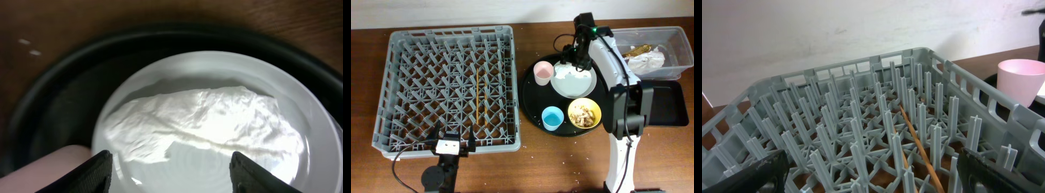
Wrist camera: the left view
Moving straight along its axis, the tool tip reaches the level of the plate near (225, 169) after 4.2cm.
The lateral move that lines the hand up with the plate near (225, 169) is 4.9cm right.
